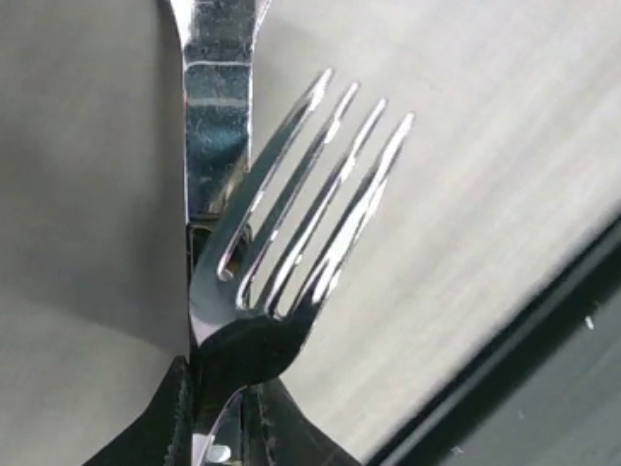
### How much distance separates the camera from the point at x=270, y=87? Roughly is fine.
0.13m.

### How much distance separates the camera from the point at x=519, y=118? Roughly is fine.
0.15m.

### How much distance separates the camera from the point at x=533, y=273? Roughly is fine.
0.18m.

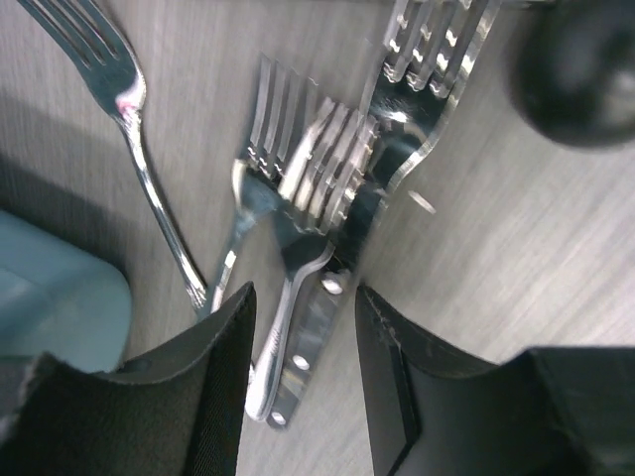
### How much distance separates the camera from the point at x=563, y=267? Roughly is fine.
0.12m.

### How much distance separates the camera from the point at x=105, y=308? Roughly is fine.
0.17m.

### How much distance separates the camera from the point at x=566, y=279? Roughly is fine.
0.12m.

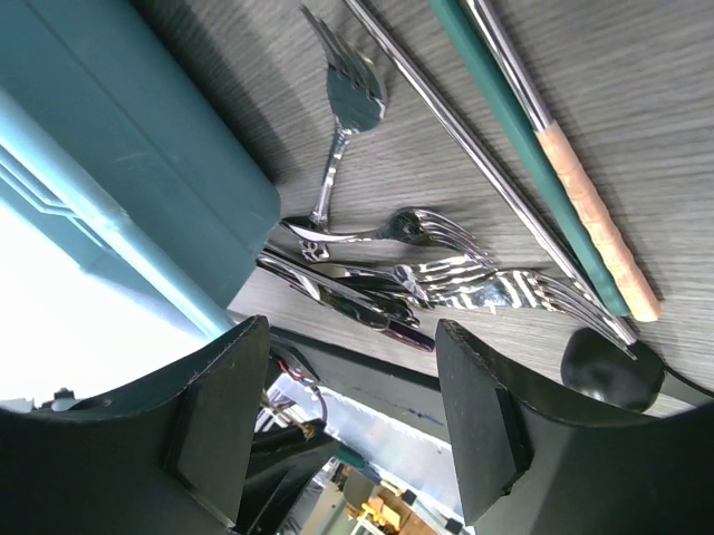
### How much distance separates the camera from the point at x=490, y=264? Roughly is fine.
0.19m.

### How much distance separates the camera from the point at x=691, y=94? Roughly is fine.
0.10m.

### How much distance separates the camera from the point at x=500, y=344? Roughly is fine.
0.24m.

